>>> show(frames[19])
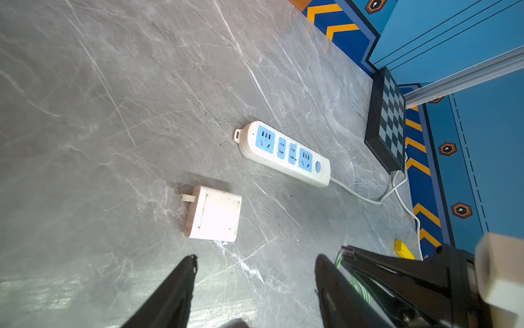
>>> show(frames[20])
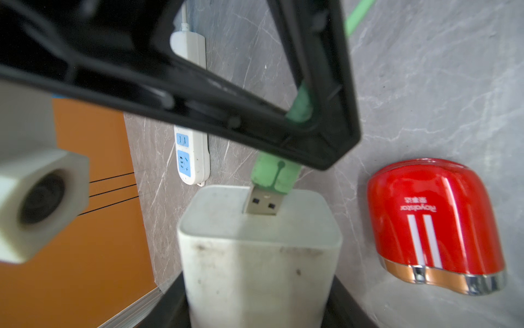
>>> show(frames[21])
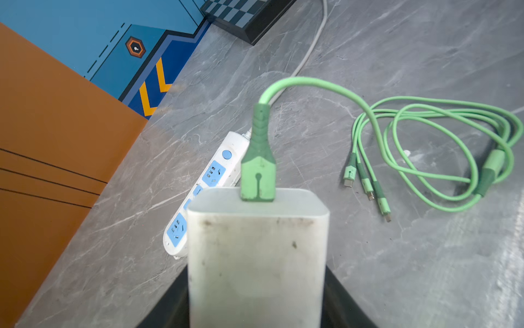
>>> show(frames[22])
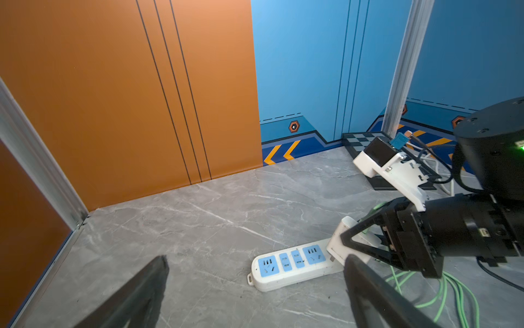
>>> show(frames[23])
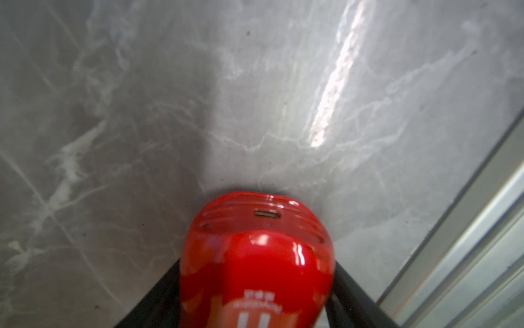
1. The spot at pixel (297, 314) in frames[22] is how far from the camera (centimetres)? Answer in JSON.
{"estimate_cm": 29.5}
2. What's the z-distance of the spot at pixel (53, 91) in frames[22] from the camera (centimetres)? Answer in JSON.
{"estimate_cm": 43.7}
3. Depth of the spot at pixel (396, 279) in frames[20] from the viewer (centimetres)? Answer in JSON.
{"estimate_cm": 14.5}
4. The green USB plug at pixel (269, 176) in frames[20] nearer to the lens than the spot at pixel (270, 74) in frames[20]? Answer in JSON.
{"estimate": true}
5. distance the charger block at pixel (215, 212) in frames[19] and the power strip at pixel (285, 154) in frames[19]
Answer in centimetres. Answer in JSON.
{"estimate_cm": 14.3}
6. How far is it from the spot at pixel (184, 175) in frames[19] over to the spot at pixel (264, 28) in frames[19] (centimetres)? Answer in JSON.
{"estimate_cm": 31.6}
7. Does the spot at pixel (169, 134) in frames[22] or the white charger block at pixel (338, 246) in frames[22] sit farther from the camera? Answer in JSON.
{"estimate": "spot at pixel (169, 134) in frames[22]"}
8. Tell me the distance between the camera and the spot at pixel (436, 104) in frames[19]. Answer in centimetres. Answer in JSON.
{"estimate_cm": 69.3}
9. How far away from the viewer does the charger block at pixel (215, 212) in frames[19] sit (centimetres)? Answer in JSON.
{"estimate_cm": 21.2}
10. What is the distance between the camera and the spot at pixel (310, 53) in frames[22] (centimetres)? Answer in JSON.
{"estimate_cm": 59.5}
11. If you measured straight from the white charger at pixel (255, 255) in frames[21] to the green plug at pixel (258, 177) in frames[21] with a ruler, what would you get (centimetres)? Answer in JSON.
{"estimate_cm": 2.7}
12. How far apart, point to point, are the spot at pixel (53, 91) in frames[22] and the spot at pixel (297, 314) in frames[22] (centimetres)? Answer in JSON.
{"estimate_cm": 68.9}
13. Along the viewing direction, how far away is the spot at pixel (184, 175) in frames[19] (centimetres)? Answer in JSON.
{"estimate_cm": 23.1}
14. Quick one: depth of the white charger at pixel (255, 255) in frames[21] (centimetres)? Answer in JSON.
{"estimate_cm": 6.4}
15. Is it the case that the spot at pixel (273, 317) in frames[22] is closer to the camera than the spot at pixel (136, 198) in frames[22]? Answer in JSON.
{"estimate": true}
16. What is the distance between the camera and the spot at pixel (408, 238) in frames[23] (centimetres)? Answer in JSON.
{"estimate_cm": 8.9}
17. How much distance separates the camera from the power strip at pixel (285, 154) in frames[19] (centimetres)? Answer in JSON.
{"estimate_cm": 29.6}
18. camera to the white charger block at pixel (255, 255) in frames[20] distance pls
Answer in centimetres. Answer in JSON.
{"estimate_cm": 5.5}
